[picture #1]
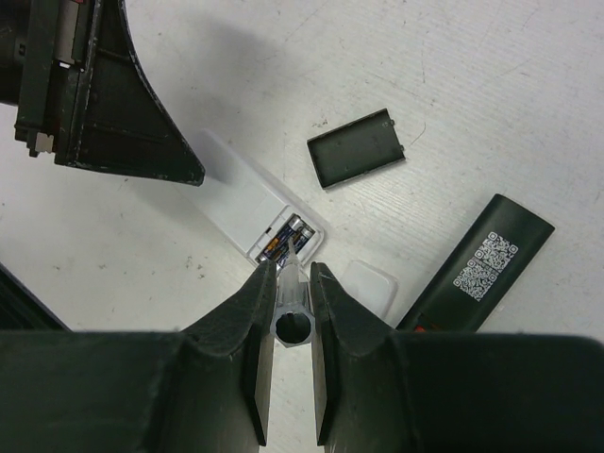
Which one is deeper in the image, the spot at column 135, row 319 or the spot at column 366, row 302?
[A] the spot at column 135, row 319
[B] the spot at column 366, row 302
A
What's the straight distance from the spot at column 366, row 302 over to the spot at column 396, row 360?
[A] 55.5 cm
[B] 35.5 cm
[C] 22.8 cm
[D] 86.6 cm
C
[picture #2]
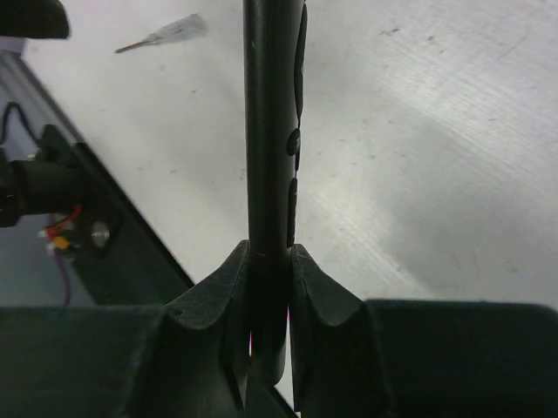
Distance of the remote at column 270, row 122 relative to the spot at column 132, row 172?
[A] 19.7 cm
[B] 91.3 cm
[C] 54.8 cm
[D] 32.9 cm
D
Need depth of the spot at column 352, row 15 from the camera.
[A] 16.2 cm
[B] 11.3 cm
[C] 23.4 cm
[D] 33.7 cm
C
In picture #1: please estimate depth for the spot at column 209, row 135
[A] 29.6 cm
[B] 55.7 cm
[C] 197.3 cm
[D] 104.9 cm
A
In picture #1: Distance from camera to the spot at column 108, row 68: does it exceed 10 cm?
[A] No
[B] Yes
B
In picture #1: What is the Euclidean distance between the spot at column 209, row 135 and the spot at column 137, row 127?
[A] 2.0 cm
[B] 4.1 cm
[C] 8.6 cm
C
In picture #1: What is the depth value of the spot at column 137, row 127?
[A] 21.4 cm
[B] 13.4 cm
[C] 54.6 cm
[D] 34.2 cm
A
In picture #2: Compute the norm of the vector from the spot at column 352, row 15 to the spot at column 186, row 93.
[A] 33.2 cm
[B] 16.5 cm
B
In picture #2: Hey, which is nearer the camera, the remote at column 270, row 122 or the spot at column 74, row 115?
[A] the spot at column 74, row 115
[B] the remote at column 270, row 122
B
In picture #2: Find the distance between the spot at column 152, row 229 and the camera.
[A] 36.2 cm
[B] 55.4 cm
A
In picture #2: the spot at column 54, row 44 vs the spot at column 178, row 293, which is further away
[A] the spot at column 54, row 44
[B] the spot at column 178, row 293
A
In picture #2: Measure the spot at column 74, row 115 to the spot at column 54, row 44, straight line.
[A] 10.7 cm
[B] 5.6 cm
A
